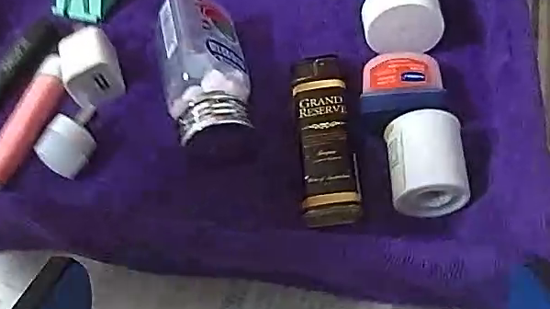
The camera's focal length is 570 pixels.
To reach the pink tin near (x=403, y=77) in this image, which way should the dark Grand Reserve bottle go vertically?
up

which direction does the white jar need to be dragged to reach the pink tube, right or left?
left

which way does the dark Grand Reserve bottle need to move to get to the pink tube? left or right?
left

